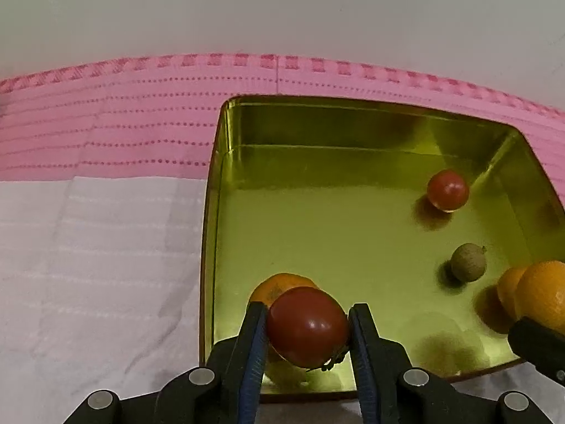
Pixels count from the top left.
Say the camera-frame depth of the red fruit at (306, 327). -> Close to 10.4 centimeters.
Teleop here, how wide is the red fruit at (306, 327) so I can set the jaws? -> Somewhere near 2.7 centimeters.
